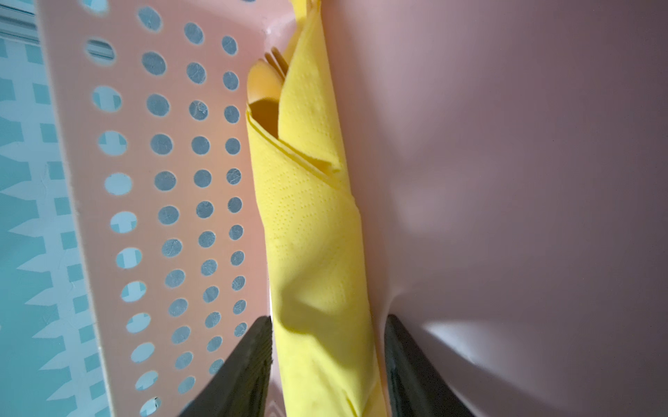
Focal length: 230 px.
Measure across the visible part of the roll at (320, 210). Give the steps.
Physical size ~ 4.1 cm
Endpoints: (261, 219), (357, 206)
Size in the image = sqrt((357 - 261)**2 + (219 - 206)**2) = 97 px
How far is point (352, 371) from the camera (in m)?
0.088
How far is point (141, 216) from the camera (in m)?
0.101
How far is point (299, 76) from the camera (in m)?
0.082
